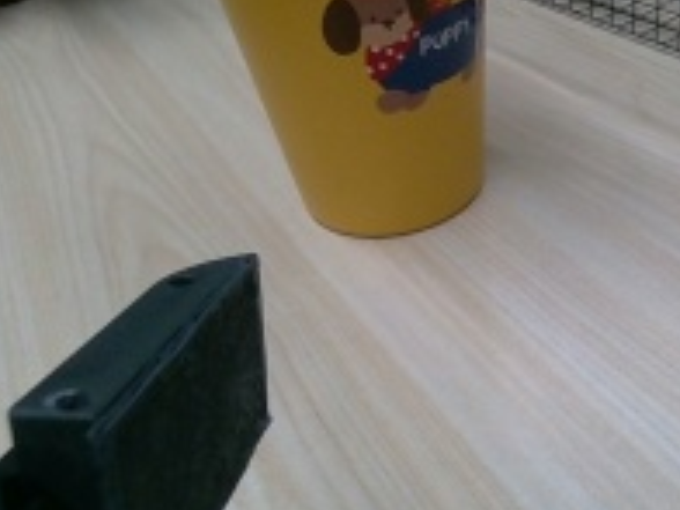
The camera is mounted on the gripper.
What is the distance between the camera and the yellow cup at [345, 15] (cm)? 18.0 cm from the camera.
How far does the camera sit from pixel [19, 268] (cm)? Depth: 25.3 cm.
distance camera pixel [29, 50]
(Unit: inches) It's 16.0 in away.
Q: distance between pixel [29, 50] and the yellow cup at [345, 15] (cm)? Best guess: 27.8 cm.
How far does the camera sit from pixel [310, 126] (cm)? Roughly 20.6 cm from the viewpoint.
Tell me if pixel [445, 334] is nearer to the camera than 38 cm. Yes
